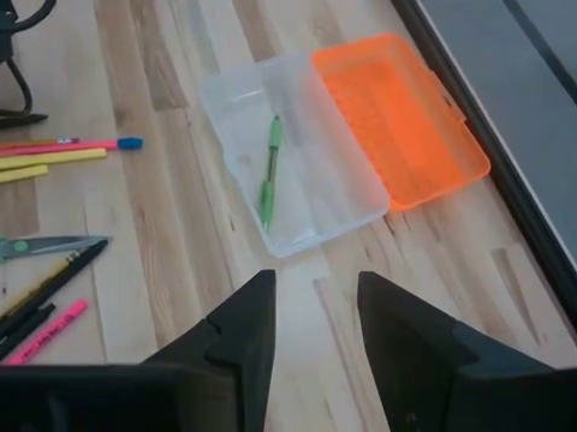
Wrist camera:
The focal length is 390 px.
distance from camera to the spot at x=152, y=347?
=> around 34.3 centimeters
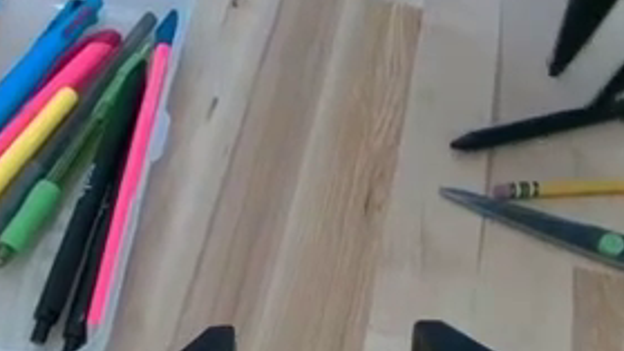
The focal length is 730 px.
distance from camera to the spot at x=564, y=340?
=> around 31.2 centimeters
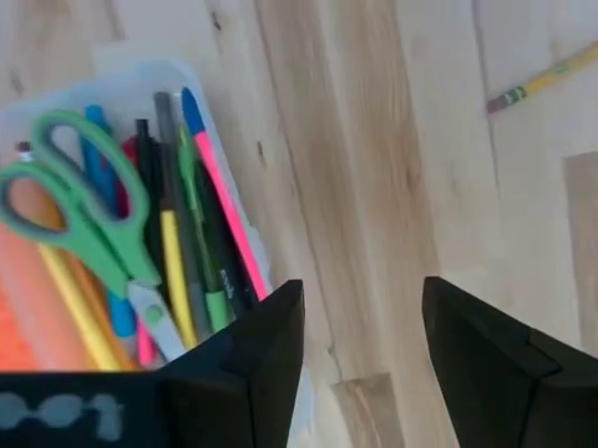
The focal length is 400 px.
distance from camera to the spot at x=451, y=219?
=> around 24.5 centimeters
